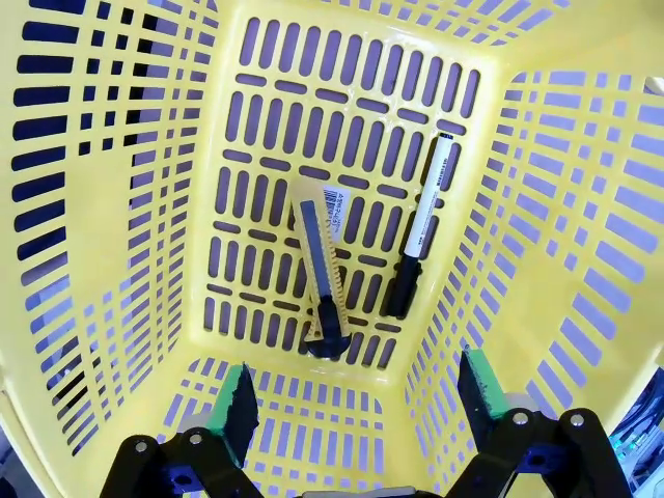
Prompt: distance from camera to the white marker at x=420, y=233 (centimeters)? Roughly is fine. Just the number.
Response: 25

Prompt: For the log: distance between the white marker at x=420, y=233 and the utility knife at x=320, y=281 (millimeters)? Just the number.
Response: 80

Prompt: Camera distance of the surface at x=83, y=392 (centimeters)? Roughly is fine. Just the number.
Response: 17

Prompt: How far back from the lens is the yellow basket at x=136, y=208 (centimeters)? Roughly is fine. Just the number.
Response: 19

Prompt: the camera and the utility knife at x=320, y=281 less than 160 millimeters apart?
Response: No

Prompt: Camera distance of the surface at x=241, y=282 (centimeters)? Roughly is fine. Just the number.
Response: 29

